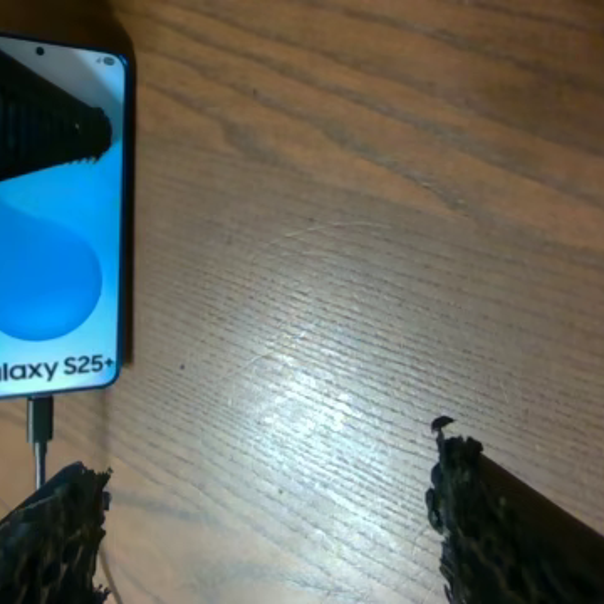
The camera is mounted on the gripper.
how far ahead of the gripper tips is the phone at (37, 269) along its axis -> 15.2 centimeters.
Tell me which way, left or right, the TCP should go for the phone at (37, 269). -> Left.
